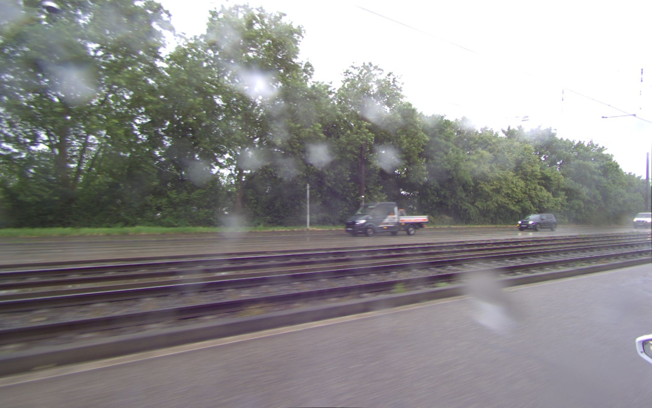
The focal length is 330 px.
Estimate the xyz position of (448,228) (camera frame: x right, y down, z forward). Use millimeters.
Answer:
(11093, 1974, 30860)

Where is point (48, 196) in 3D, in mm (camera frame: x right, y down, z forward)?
(-17319, -597, 20680)

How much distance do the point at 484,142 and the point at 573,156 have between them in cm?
1815

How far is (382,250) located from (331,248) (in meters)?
1.89

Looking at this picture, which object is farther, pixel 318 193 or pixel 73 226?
pixel 318 193

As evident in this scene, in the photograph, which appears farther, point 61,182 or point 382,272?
point 61,182

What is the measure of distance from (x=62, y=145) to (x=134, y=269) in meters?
22.2

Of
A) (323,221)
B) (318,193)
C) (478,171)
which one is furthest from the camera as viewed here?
(478,171)

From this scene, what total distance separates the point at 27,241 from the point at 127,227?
5372 millimetres

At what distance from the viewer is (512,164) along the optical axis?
139 feet

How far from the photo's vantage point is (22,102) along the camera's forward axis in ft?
56.3

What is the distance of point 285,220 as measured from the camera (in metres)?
29.1

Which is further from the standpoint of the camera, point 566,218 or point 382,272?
point 566,218

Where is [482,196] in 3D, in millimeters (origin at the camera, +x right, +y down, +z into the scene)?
(17843, -1077, 38858)

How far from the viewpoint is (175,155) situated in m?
32.1

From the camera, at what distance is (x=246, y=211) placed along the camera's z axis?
28492mm

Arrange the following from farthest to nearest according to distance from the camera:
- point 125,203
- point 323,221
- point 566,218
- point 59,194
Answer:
1. point 566,218
2. point 323,221
3. point 125,203
4. point 59,194

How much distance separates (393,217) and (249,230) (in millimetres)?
10242

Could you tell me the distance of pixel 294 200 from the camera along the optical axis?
2976cm

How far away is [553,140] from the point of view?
1925 inches

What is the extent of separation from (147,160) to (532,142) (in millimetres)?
50147

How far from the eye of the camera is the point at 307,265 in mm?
7875

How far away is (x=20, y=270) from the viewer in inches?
281
